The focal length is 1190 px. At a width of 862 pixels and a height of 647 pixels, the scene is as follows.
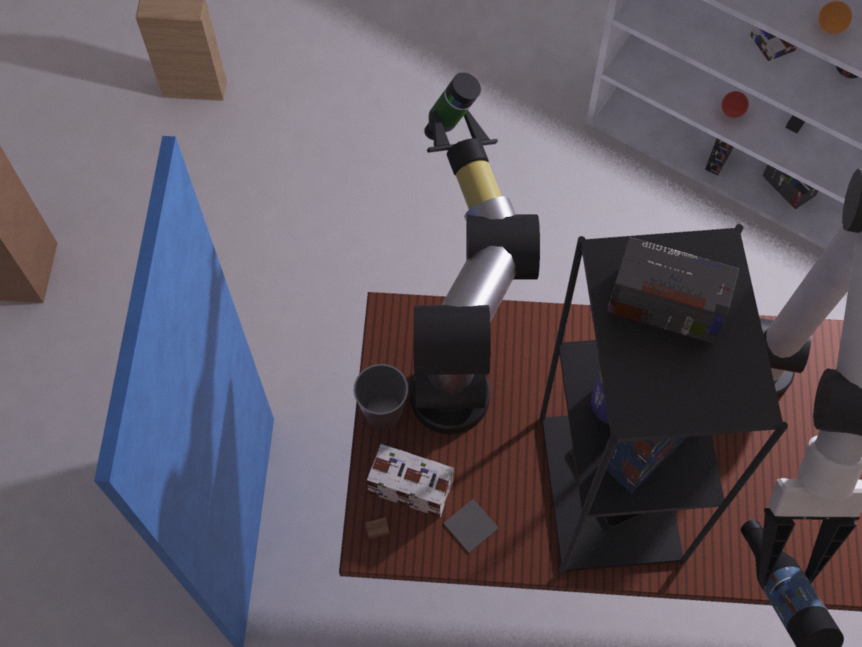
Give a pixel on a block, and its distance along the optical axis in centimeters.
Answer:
[377,528], 195.4 centimeters

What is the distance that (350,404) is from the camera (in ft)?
9.311

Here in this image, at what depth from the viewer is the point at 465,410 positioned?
2022 mm

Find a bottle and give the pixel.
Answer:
[454, 102]

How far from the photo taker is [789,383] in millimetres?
2040

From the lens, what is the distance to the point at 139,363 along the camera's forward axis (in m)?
1.645

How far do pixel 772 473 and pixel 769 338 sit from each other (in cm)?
24.6

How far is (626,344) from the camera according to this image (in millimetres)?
1419

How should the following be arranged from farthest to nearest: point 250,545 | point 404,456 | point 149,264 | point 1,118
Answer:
point 1,118 → point 250,545 → point 404,456 → point 149,264

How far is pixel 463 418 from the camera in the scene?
6.613 ft

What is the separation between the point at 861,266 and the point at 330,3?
221.6 centimetres

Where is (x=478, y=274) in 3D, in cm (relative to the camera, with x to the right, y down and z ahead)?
(7.2, -7.5, 183.7)

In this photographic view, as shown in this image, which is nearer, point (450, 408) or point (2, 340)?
point (450, 408)

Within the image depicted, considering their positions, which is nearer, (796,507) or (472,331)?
(796,507)

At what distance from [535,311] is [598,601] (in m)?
0.825

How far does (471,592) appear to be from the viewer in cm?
264.6

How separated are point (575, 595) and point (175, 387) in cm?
117.5

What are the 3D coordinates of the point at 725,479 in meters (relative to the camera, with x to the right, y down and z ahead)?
(0.493, 0.261, 2.004)

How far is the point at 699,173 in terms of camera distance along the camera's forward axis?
10.131 ft
